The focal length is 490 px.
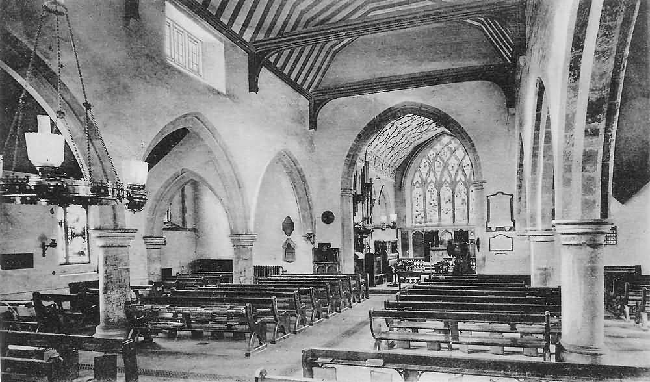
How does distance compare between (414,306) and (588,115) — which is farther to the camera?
(414,306)

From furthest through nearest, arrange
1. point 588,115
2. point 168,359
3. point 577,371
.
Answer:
point 168,359 → point 588,115 → point 577,371

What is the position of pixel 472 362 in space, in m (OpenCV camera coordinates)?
(1.10, 1.29, 3.69)

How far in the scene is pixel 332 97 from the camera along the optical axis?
51.8 feet

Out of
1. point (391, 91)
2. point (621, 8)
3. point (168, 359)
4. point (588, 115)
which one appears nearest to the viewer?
point (621, 8)

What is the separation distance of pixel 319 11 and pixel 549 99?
23.8ft

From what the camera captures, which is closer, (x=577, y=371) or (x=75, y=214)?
(x=577, y=371)

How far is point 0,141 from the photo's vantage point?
29.9 feet

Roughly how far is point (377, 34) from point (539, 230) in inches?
318

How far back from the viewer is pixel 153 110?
349 inches

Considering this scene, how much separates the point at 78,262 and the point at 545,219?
11238 millimetres

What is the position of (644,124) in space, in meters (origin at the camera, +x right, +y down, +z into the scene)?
(5.49, -1.14, 8.47)

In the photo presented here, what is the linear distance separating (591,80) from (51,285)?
39.5 feet

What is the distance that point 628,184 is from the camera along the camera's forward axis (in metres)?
12.0

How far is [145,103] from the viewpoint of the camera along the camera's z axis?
8656 mm

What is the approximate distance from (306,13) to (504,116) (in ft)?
21.4

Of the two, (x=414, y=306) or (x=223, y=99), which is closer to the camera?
(x=414, y=306)

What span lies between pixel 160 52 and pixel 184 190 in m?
10.00

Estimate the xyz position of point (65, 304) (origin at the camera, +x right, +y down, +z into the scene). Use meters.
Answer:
(-6.32, 2.77, 12.02)

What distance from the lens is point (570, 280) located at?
18.5ft

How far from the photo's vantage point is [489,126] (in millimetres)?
14594

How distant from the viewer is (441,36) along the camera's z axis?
47.7ft

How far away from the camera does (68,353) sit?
191 inches
